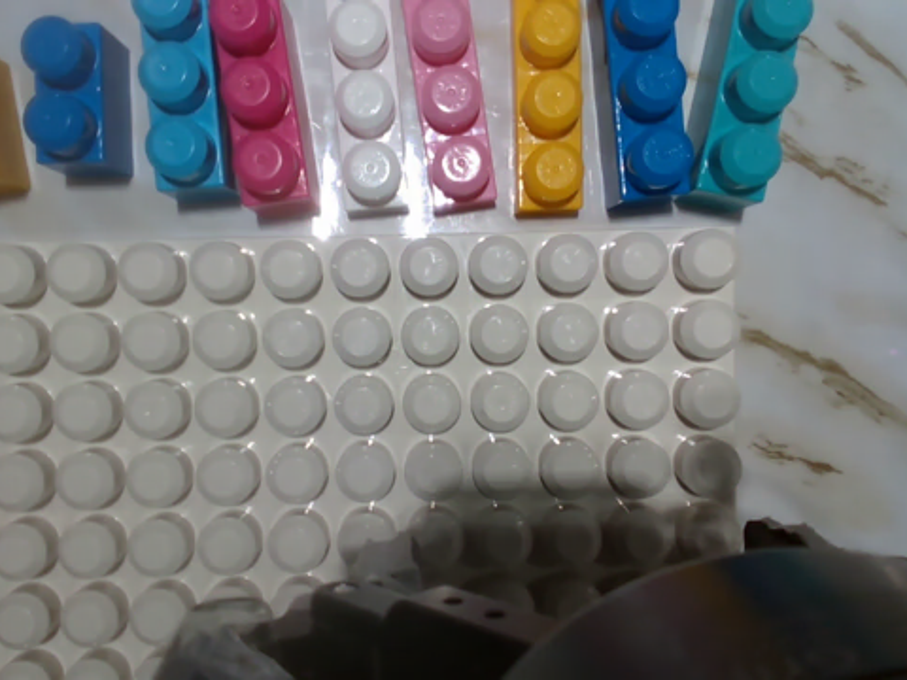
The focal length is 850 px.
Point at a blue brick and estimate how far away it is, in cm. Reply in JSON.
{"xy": [80, 106], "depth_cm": 37.7}
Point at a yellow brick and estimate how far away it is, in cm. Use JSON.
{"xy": [541, 87], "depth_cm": 38.7}
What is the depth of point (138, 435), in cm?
39.3
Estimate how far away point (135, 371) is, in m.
0.397
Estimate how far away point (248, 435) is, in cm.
40.1
